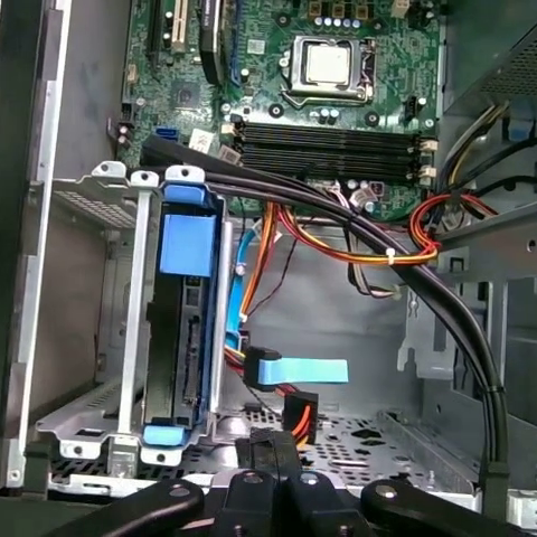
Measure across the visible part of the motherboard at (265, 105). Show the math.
Physical span ≈ 24.3 cm
Endpoints: (123, 100), (436, 111)
Apparent span = sqrt((436 - 123)^2 + (111 - 100)^2) = 313 px
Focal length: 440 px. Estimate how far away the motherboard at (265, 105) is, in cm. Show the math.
Distance from the camera = focal length * physical span / apparent span = 440 * 24.3 / 313 = 34.2 cm
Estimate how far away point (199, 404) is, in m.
0.198
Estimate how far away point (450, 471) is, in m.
0.211
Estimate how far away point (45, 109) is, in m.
0.188
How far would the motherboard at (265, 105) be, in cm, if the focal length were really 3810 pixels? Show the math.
Distance from the camera = focal length * physical span / apparent span = 3810 * 24.3 / 313 = 295.8 cm
